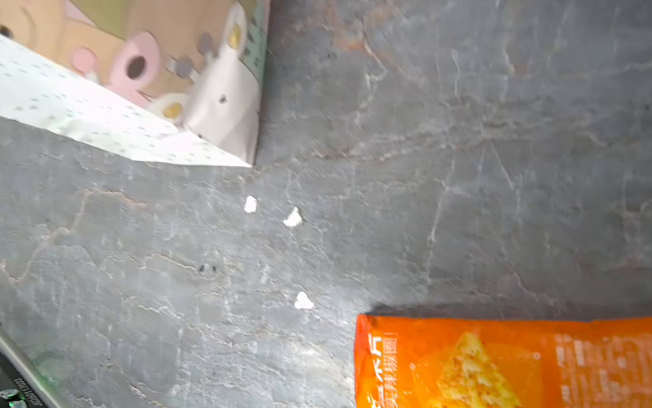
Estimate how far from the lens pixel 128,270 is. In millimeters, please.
~260 mm.

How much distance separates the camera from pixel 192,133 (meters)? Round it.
~0.17 m.

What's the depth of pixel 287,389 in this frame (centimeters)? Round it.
~19 cm.

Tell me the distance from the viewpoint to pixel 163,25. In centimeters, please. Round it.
~13 cm.

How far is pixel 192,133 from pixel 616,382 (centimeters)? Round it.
~18 cm.

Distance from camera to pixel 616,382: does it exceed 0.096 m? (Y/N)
Y.

